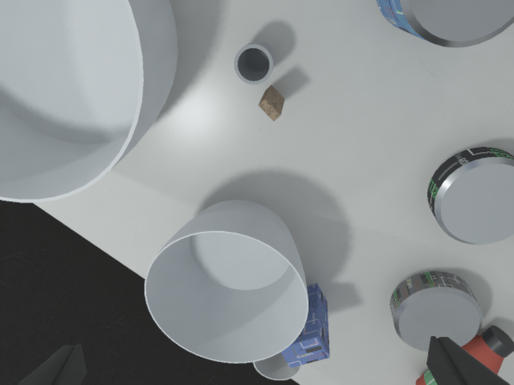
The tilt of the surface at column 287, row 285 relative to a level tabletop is 76°.
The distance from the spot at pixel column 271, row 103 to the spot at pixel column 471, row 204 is 7.6 inches.
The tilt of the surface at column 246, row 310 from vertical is 13°.
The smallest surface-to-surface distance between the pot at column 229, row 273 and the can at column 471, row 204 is 5.0 inches.
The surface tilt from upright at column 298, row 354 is 90°.
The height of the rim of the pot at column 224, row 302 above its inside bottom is 3.4 inches.
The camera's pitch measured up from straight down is 26°.
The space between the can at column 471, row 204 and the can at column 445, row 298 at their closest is 2.0 inches.
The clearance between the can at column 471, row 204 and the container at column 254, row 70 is 6.8 inches.
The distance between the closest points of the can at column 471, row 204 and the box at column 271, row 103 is 6.0 inches.
